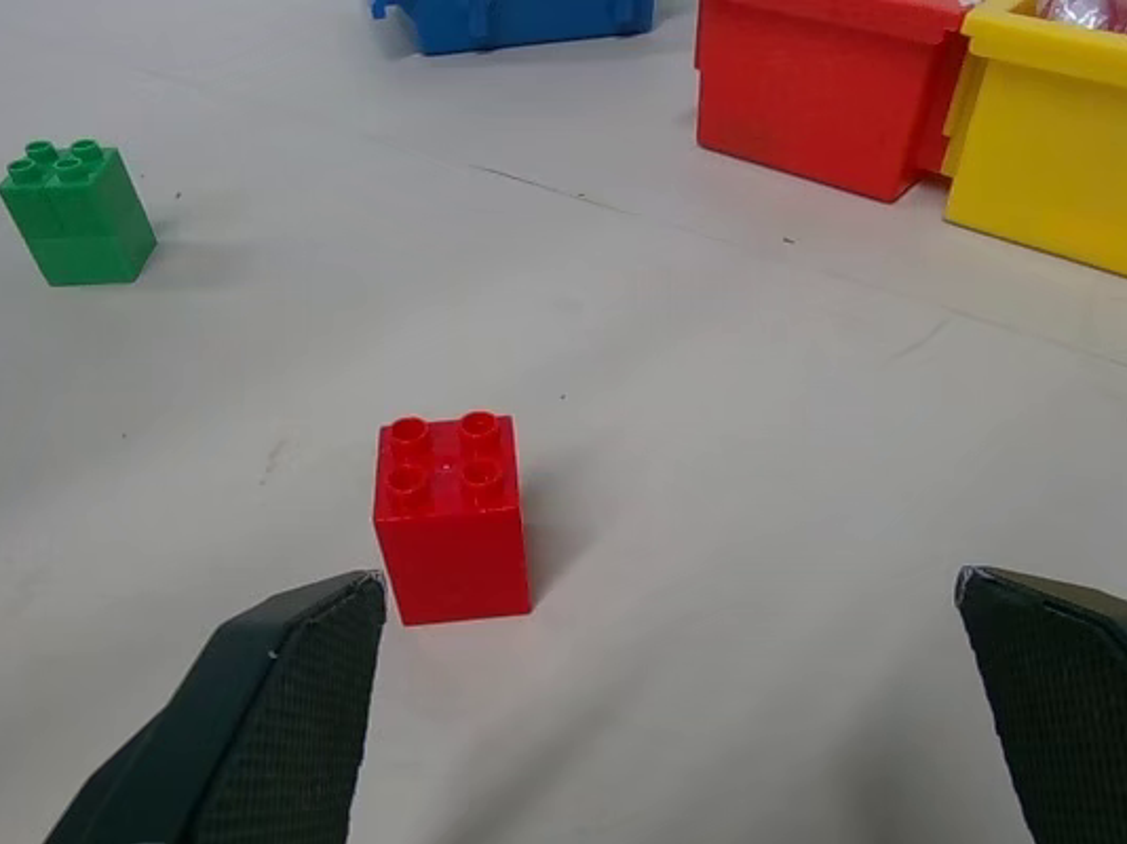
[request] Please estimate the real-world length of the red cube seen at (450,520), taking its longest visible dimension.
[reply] I make the red cube seen at (450,520) about 0.043 metres.
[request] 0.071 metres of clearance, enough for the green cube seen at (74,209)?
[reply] yes
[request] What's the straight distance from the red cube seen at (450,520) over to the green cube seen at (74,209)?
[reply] 0.204 metres or so.
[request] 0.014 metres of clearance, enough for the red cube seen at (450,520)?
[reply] no
